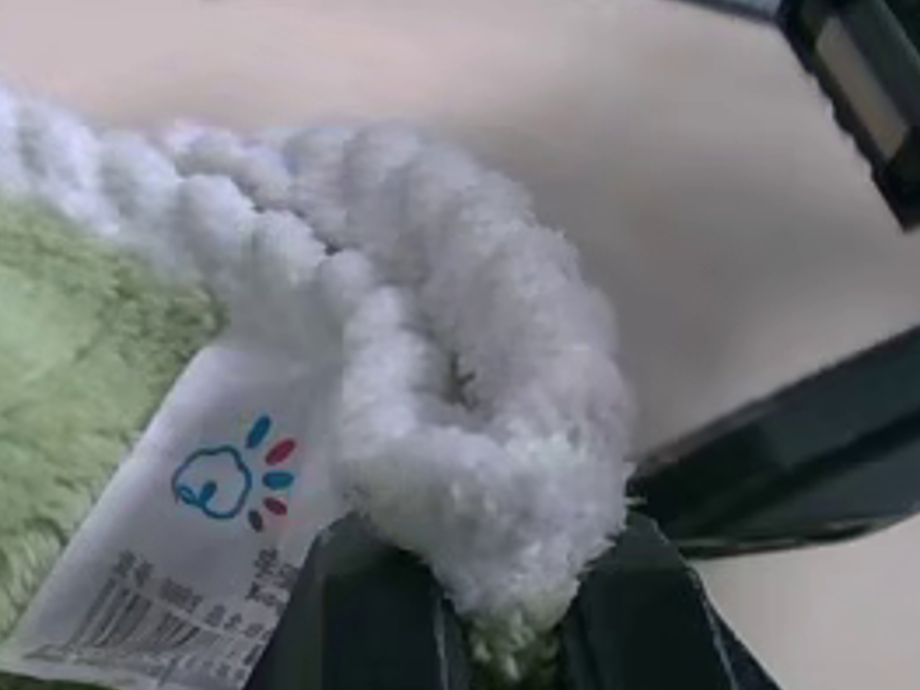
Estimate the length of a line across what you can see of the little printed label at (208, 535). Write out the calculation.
Physical size ~ 3.2 cm
Endpoints: (106, 687), (316, 377)
Size in pixels = sqrt((316 - 106)**2 + (687 - 377)**2) = 374 px
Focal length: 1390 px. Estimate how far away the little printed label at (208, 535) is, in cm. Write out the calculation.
Distance = focal length * physical size / size in pixels = 1390 * 3.2 / 374 = 11.9 cm
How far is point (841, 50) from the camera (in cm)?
16.5
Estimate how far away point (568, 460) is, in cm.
8.2
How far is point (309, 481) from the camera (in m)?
0.114
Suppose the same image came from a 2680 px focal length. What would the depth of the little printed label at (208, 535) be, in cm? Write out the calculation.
Distance = focal length * physical size / size in pixels = 2680 * 3.2 / 374 = 22.9 cm
